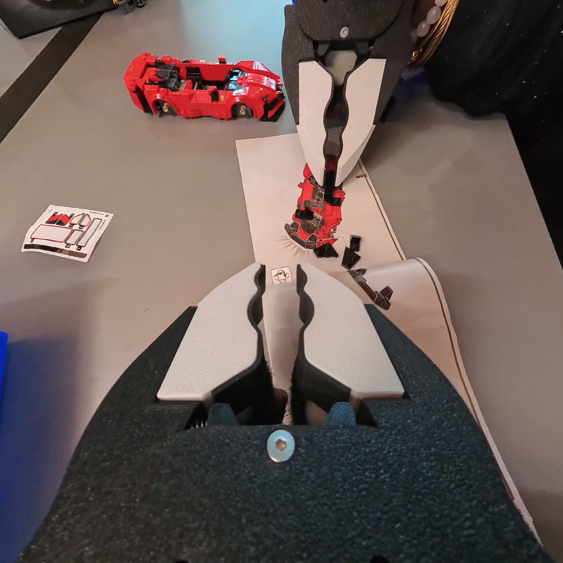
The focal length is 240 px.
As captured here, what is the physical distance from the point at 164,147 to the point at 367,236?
0.236 metres

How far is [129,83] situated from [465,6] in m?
0.325

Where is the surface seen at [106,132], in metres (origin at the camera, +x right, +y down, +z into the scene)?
(-0.199, -0.170, 0.270)

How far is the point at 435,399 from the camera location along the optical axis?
6.2 cm

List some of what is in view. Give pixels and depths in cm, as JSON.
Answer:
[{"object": "dark strip", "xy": [45, 79], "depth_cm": 31.1}]

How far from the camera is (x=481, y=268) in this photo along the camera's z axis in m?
0.199

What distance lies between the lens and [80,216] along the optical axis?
0.224 meters

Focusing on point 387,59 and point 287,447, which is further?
point 387,59

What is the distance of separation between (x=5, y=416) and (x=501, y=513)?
26.1 centimetres

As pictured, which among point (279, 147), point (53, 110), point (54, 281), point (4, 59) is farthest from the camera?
point (4, 59)

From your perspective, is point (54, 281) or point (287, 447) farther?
point (54, 281)

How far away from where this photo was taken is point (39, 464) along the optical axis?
15.0 cm

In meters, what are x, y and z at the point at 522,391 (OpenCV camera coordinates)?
(0.166, 0.076, 0.162)

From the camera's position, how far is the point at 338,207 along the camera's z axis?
0.737 ft

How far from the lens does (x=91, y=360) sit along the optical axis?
17.5 cm

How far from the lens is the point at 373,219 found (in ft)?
0.718

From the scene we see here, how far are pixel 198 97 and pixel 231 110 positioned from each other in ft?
0.116

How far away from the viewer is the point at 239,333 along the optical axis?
0.269 ft
